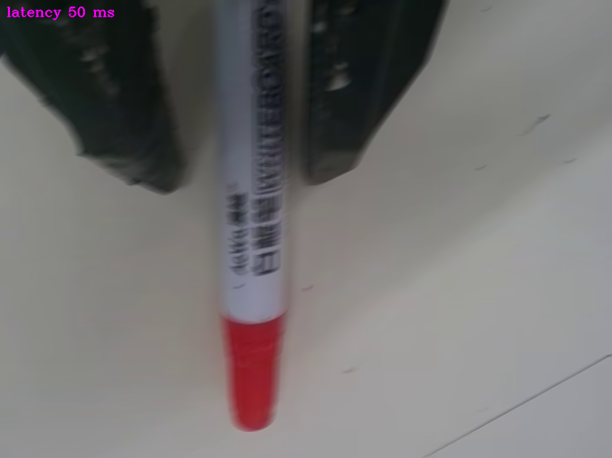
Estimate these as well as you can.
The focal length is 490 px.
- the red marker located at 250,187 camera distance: 0.094 meters
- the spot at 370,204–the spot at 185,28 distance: 0.055 meters
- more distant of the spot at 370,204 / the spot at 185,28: the spot at 370,204
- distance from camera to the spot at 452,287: 0.125 meters
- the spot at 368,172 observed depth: 0.110 meters
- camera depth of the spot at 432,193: 0.114 meters
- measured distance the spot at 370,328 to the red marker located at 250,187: 0.054 meters
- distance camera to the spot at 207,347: 0.123 meters
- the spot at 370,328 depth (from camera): 0.127 meters
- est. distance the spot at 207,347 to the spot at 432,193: 0.068 meters
